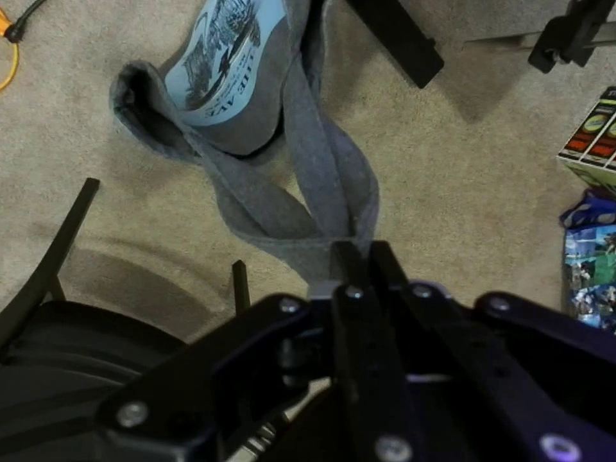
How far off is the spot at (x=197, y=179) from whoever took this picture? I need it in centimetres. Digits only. 108.6
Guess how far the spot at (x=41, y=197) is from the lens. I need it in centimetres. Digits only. 99.7
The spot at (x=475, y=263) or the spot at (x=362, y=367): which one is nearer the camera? spot at (x=362, y=367)
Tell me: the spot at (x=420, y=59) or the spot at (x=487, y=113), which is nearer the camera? spot at (x=420, y=59)
